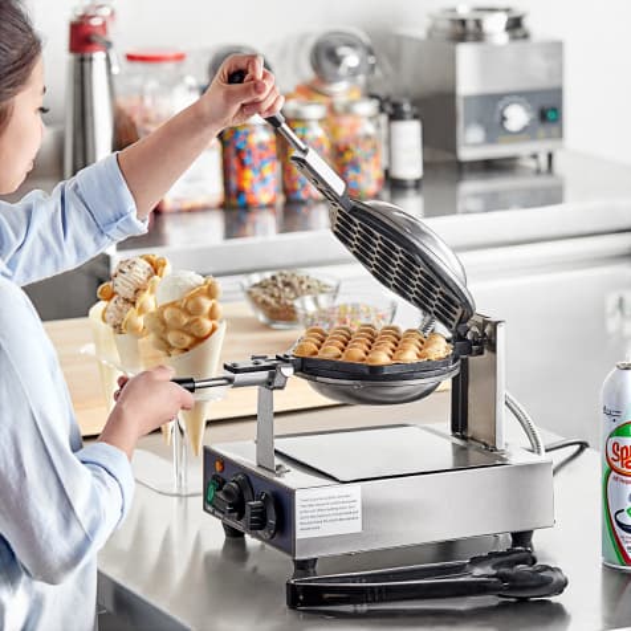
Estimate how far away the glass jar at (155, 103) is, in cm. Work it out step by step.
Opposite edges: (139, 50), (194, 210)
Actual size ≈ 30.8 cm
Size in the image = √((194 - 139)² + (210 - 50)²) = 169 px
Focal length ≈ 2760 px
Depth = focal length × actual size / size in the image = 2760 × 30.8 / 169 = 503.0 cm
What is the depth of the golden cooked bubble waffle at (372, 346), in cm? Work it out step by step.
Opposite edges: (295, 344), (452, 349)
Actual size ≈ 17.9 cm
Size in the image = √((452 - 295)² + (349 - 344)²) = 157 px
Depth = focal length × actual size / size in the image = 2760 × 17.9 / 157 = 314.7 cm
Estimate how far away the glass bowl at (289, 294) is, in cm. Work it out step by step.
Opposite edges: (244, 290), (338, 290)
Actual size ≈ 13.8 cm
Size in the image = 338 - 244 = 94 px
Depth = focal length × actual size / size in the image = 2760 × 13.8 / 94 = 405.2 cm
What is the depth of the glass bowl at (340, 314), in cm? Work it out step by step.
Opposite edges: (296, 311), (396, 307)
Actual size ≈ 14.2 cm
Size in the image = √((396 - 296)² + (311 - 307)²) = 100 px
Depth = focal length × actual size / size in the image = 2760 × 14.2 / 100 = 391.9 cm
